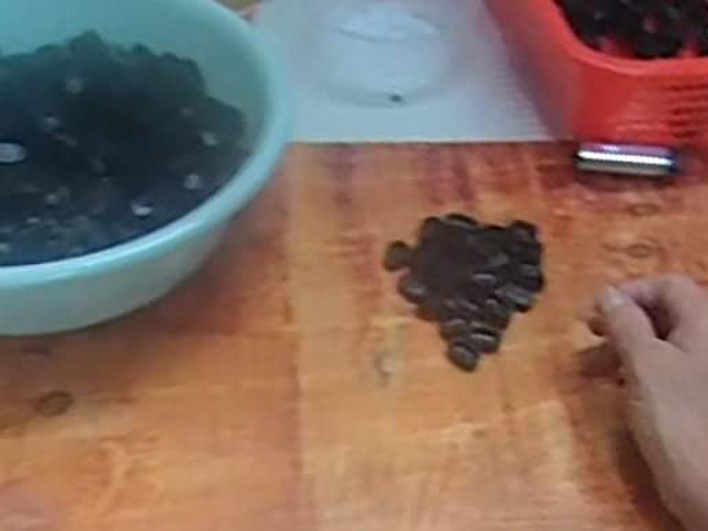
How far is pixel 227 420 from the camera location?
554 mm

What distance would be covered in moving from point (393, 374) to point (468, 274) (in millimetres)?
87

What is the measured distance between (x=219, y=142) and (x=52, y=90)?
13.5 centimetres

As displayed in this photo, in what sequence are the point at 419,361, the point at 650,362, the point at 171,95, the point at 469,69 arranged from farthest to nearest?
the point at 469,69
the point at 171,95
the point at 419,361
the point at 650,362

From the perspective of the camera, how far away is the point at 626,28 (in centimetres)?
82.7

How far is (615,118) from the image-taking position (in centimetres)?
73.8

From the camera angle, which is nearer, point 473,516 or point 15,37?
point 473,516

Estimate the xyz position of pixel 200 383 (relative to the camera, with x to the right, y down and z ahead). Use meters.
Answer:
(-0.087, 0.066, 0.567)

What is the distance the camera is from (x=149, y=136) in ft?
2.193

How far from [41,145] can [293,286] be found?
7.75 inches

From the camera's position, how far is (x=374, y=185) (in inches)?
27.58

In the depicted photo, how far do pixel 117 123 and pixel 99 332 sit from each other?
0.165 metres

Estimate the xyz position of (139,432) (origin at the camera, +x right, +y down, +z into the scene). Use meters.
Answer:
(-0.117, 0.091, 0.545)

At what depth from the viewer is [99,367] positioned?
0.573 metres

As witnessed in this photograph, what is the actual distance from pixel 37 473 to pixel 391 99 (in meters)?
0.405

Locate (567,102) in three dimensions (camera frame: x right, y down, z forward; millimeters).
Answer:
(158, -121, 740)

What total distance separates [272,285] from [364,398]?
0.100m

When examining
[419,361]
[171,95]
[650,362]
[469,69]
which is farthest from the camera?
[469,69]

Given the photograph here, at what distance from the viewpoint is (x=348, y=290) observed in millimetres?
626

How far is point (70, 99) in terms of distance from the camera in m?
0.690

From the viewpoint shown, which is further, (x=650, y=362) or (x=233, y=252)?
(x=233, y=252)

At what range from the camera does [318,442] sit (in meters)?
0.547

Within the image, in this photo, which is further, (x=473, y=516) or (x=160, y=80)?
(x=160, y=80)
